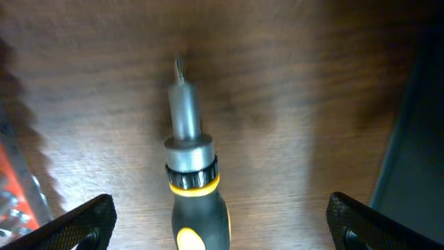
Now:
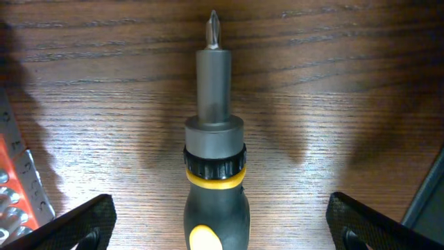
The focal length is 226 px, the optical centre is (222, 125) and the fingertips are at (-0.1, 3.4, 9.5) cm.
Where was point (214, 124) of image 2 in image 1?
[187, 143]
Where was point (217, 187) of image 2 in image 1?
[195, 194]
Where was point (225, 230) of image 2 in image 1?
[206, 230]
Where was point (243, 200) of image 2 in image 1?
[220, 203]
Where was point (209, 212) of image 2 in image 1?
[191, 216]
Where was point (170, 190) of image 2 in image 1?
[160, 201]
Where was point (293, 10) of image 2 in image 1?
[243, 46]
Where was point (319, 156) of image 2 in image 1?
[285, 161]
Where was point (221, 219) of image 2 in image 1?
[201, 221]
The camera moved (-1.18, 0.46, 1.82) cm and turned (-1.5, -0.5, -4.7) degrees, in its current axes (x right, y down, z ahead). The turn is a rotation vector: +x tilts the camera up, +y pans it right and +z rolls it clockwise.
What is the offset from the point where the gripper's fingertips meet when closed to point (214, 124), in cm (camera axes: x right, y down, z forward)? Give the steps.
In image 1: (187, 143)
Lens distortion: small
Corrected for the turn = (187, 143) rotated by (1.5, 0.5, 4.7) degrees = (188, 134)
Shift in x = 188 − 214 = -26 px
Pixels from centre = 188 − 222 = -34 px
Depth = (focal length × move right − pixels from centre × move ahead) / shift = (226 × (-1.18) − (-34) × 1.82) / (-26) = (-266.68 − (-61.88)) / (-26) = -204.8 / (-26) = 7.9 cm
Right of the camera = (x − centre x) × depth / focal length = (214 − 222) × 7.9 / 226 = -0.3 cm
Down from the camera = (y − centre y) × depth / focal length = (124 − 125) × 7.9 / 226 = 0.0 cm
From the fingertips = (right, down, depth) − fingertips = (-0.3, 0.0, 7.9) − (-0.1, 3.4, 9.5) = (-0.2, -3.4, -1.6) cm
Would the fingertips close on that exact spot? no
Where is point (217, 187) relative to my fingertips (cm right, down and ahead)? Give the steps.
In image 1: (195, 194)
Lens distortion: small
Corrected for the turn = (195, 194) rotated by (1.5, 0.5, 4.7) degrees = (192, 185)
Shift in x = 192 − 217 = -25 px
Pixels from centre = 192 − 222 = -30 px
Depth = (focal length × move right − pixels from centre × move ahead) / shift = (226 × (-1.18) − (-30) × 1.82) / (-25) = (-266.68 − (-54.6)) / (-25) = -212.08 / (-25) = 8.5 cm
Right of the camera = (x − centre x) × depth / focal length = (217 − 222) × 8.5 / 226 = -0.2 cm
Down from the camera = (y − centre y) × depth / focal length = (187 − 125) × 8.5 / 226 = 2.3 cm
From the fingertips = (right, down, depth) − fingertips = (-0.2, 2.3, 8.5) − (-0.1, 3.4, 9.5) = (-0.1, -1.1, -1.0) cm
Would the fingertips close on that exact spot? maybe
